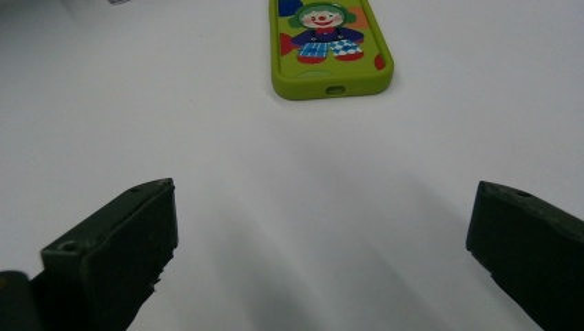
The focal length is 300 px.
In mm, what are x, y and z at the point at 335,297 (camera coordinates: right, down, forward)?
(18, 53, 120)

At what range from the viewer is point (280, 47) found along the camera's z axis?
199 mm

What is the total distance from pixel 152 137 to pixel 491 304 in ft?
0.604

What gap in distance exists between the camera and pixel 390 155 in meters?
0.157

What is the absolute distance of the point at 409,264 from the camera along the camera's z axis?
12.5 cm

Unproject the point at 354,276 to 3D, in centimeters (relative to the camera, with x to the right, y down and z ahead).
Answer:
(2.6, 4.6, 12.4)

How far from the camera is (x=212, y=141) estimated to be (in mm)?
170

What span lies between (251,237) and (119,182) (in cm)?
8.1

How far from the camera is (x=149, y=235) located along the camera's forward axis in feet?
0.242

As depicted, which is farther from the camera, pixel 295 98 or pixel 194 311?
pixel 295 98

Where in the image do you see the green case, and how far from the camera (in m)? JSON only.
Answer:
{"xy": [329, 47], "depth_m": 0.195}

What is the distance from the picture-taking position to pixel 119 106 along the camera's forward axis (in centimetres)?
19.2

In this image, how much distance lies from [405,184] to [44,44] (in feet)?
0.964

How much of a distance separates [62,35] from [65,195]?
170 mm

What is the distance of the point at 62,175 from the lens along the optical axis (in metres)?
0.164

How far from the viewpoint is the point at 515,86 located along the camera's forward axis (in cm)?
17.9

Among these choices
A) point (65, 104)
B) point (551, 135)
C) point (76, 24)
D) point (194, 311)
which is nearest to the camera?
point (194, 311)

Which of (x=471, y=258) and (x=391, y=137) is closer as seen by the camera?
(x=471, y=258)
